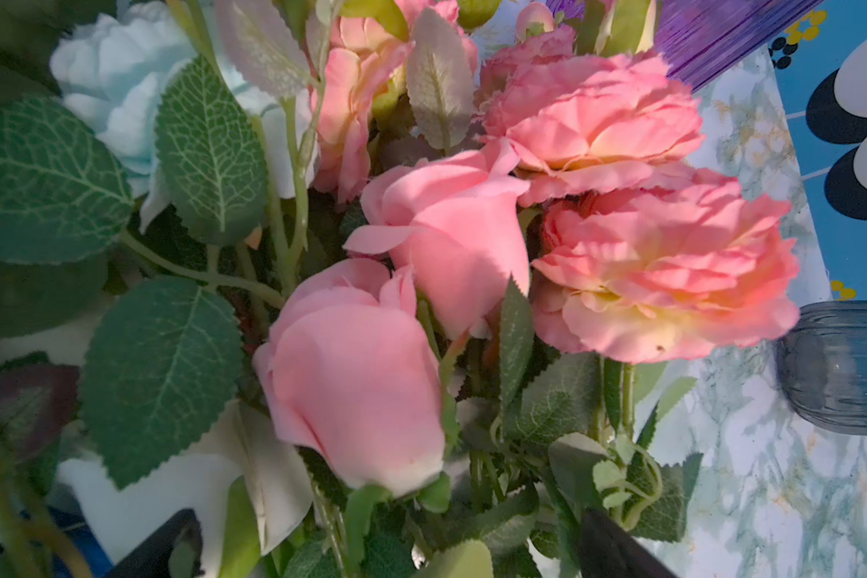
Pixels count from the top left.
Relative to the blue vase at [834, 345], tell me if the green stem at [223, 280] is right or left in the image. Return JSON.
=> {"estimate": "left"}
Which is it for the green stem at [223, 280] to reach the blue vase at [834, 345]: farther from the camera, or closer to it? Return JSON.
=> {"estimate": "farther"}
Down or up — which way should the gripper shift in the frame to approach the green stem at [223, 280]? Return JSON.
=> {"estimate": "up"}
